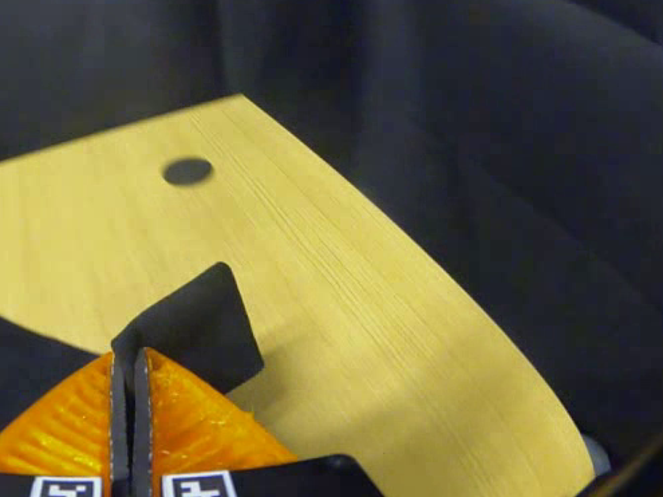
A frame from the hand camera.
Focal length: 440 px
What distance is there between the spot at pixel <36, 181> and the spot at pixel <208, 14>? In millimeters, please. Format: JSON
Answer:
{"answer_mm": 346}
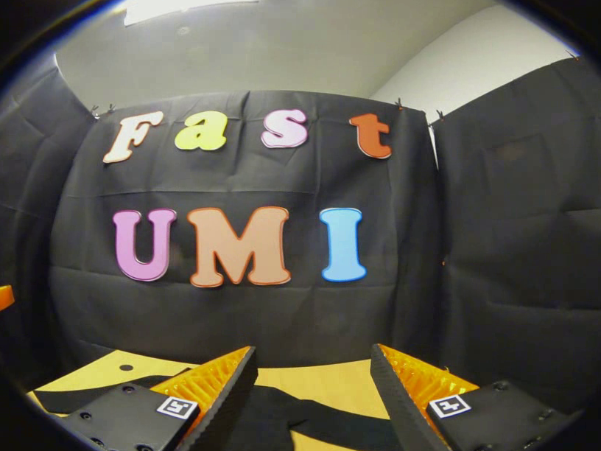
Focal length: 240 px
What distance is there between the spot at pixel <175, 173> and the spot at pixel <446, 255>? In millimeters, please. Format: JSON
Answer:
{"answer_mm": 1228}
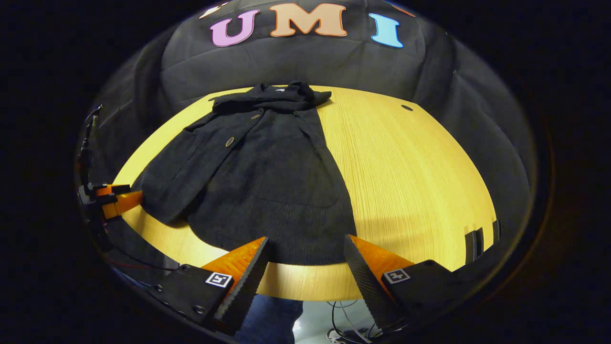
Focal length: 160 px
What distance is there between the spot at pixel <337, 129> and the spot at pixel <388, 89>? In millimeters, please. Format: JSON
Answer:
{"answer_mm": 588}
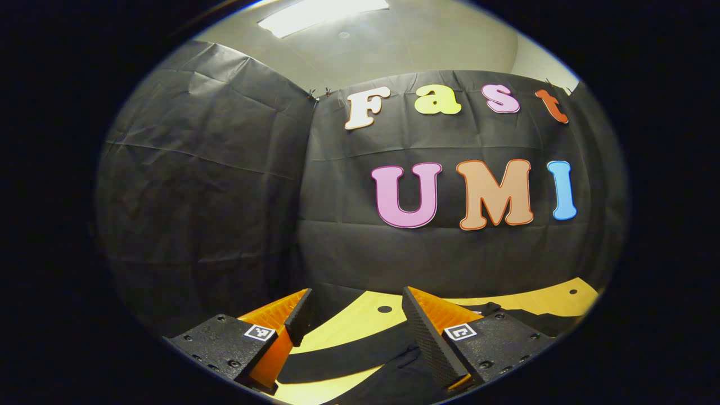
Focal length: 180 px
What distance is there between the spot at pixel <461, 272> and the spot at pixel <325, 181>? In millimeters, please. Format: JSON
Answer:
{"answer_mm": 782}
